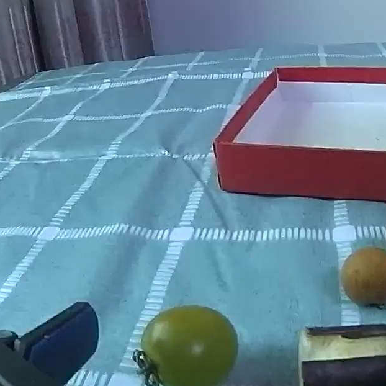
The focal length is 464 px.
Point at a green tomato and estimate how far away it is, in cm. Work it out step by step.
Pixel: (190, 349)
Edges: (140, 339), (235, 361)
Size in pixels = √((235 - 140)² + (361 - 339)²) = 98 px
Real size ≈ 3.5 cm
Depth = focal length × real size / size in pixels = 464 × 3.5 / 98 = 16.6 cm
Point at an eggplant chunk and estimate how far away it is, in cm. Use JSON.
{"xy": [353, 373], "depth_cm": 13.0}
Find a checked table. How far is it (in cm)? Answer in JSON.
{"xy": [16, 149], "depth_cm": 39.5}
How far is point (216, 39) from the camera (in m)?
1.277
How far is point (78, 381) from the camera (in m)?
0.168
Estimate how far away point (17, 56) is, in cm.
86.0
